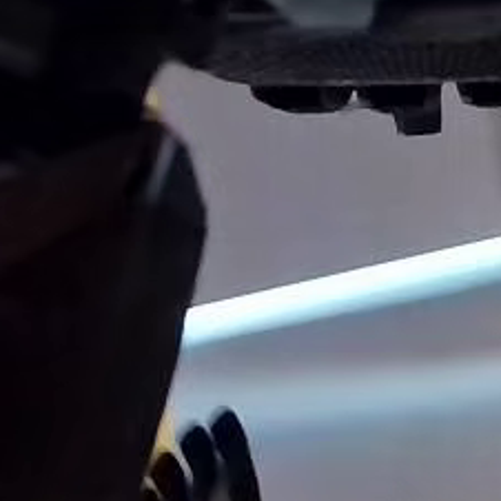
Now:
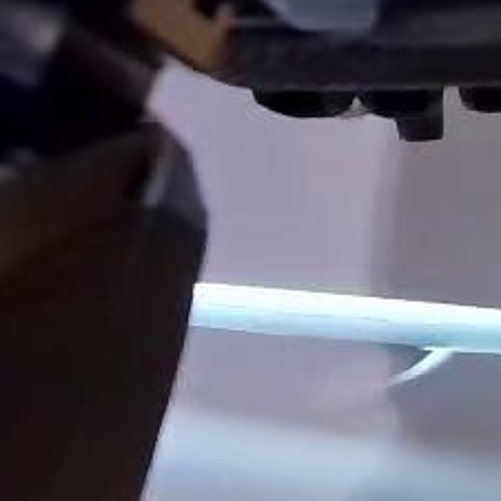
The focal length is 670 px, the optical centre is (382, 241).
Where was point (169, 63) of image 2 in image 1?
on the gripper
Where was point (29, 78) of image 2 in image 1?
on the gripper
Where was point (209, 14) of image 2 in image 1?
on the gripper
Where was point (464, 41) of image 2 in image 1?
on the gripper
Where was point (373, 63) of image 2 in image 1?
on the gripper
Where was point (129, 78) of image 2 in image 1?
on the gripper
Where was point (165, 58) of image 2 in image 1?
on the gripper
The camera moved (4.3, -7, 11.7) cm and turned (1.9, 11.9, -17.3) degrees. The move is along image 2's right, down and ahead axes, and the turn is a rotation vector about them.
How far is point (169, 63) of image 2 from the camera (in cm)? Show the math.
In image 1: it moves with the camera, so can't triangulate
Depth by eye ≈ 6.5 cm
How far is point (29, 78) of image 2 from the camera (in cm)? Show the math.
In image 1: it moves with the camera, so can't triangulate
Depth by eye ≈ 5.4 cm
